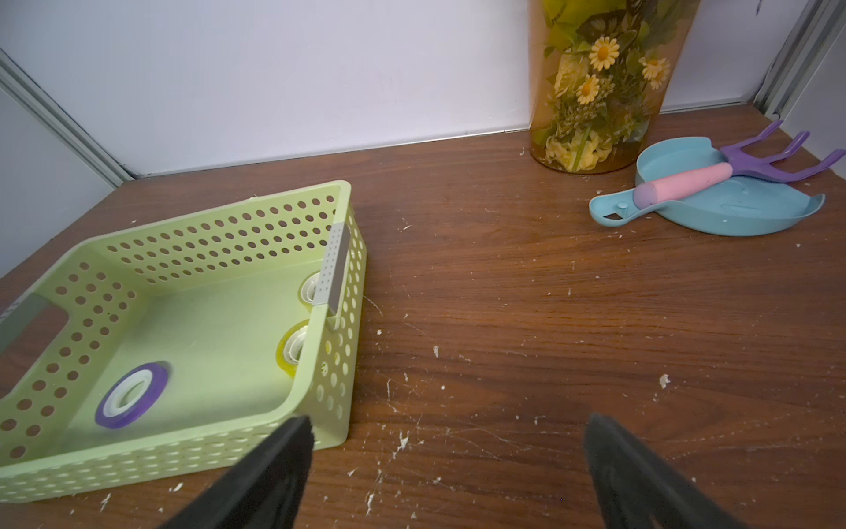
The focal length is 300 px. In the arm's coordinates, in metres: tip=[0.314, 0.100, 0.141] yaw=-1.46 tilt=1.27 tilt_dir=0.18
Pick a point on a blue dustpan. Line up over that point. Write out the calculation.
Blue dustpan: at (747, 206)
Spot straight below the gripper: (487, 511)
Gap right in the image ≈ 0.278 m
Gap up in the image ≈ 0.216 m
Image right, in the arm's axes = (cos(yaw), sin(yaw)) = (cos(-1.46), sin(-1.46)) = (0.111, -0.994)
Image up, in the arm's axes = (-sin(yaw), cos(yaw)) = (0.994, 0.111)
Move = gap right × image right + gap up × image up = 0.278 × (0.111, -0.994) + 0.216 × (0.994, 0.111) = (0.246, -0.252) m
Target = tip + move = (0.314, 0.100) + (0.246, -0.252) = (0.560, -0.152) m
Distance to move = √(0.246² + (-0.252)²) = 0.352 m
Lined up already (within 0.02 m)? 0.352 ≥ 0.02, so no
